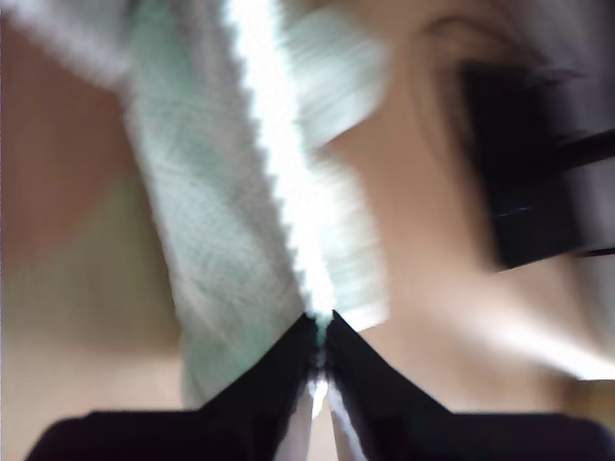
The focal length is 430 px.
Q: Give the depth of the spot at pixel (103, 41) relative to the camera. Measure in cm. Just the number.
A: 20.1
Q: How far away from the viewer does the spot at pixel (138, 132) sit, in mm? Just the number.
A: 202
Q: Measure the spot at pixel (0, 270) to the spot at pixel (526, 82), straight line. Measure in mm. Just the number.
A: 470
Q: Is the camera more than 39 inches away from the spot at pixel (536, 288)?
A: No.
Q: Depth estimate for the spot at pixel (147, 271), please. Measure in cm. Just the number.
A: 20.1
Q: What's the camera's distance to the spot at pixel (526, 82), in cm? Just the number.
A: 44.7
